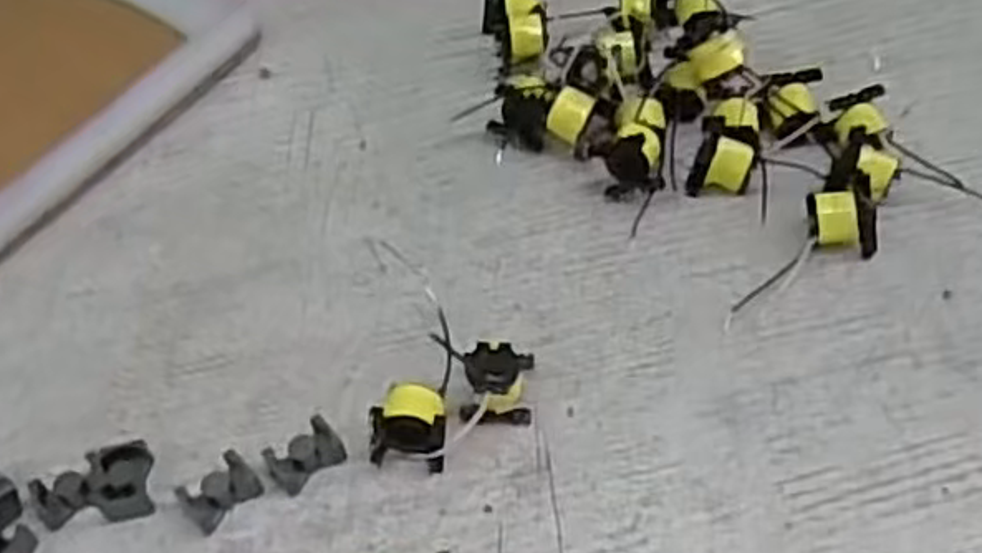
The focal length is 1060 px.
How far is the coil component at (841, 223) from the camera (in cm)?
36.6
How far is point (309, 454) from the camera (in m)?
0.326
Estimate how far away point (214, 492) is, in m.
0.321
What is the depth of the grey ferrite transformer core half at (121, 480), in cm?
32.9
